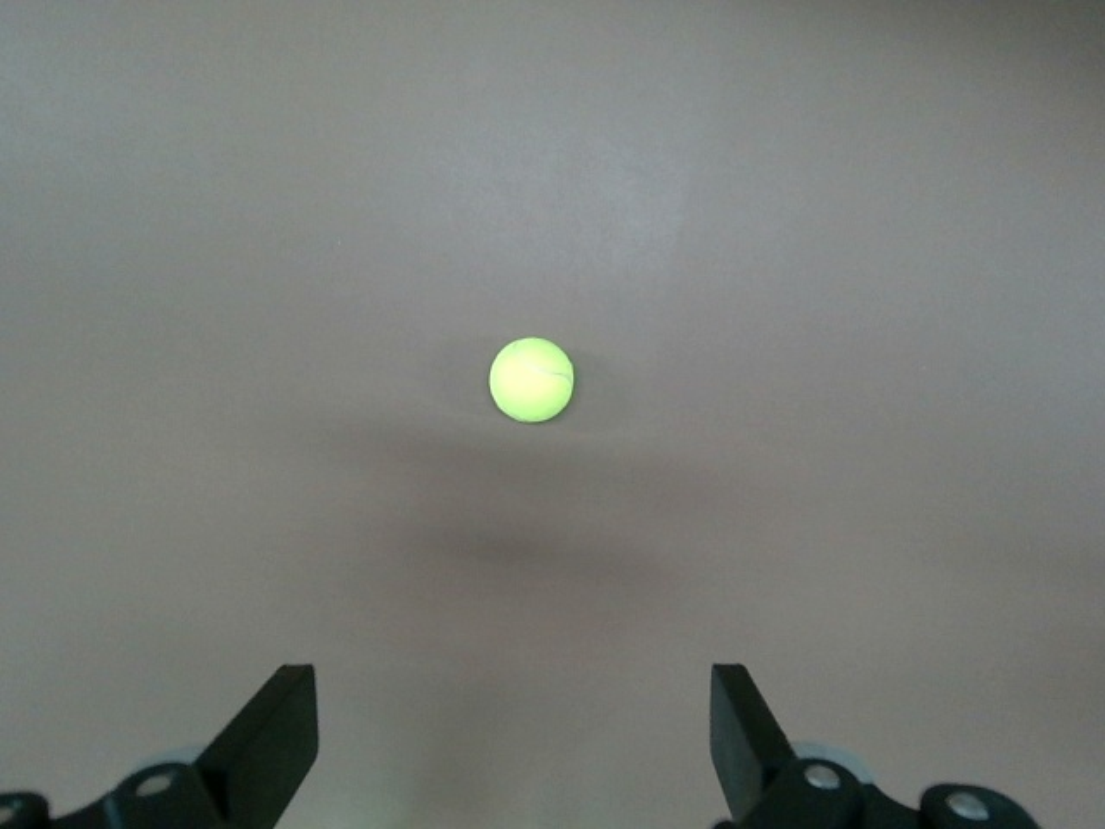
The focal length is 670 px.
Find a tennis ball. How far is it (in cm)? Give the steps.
Pixel: (532, 379)
Endpoints: (489, 379), (575, 379)
Apparent span = 575 − 489 = 86 px
True span ≈ 6.6 cm
Depth = focal length × true span ÷ apparent span = 670 × 6.6 ÷ 86 = 51.4 cm
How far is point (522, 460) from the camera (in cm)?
57.4
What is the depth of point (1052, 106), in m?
0.517
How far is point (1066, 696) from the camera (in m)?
0.600
